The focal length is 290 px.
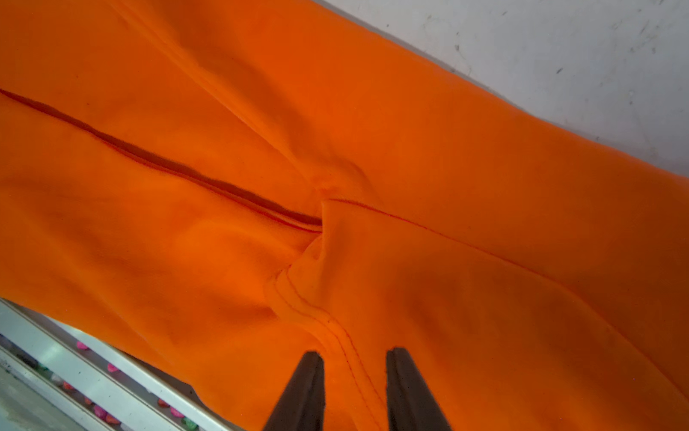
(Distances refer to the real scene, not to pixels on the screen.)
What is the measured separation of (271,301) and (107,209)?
11.1 centimetres

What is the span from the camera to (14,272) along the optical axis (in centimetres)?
19.2

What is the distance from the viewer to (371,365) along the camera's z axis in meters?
0.145

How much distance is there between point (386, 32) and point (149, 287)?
0.189 meters

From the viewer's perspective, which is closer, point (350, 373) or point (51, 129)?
point (350, 373)

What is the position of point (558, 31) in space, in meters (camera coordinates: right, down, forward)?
(0.108, -0.087, 0.138)

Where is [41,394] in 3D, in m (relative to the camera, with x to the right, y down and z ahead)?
(-0.213, 0.117, 0.215)

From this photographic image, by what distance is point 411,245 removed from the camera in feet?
0.473

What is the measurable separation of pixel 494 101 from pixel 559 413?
140 mm

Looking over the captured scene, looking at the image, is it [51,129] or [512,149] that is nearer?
[512,149]

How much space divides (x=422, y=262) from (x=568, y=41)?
0.127 m

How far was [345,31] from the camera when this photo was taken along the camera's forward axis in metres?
0.145

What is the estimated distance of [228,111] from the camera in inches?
6.10

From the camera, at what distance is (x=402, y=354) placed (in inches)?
3.55

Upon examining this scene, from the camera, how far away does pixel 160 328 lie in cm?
16.9

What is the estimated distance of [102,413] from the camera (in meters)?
0.211

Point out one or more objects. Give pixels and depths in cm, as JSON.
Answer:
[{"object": "stitched hem", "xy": [337, 328], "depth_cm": 14.7}]
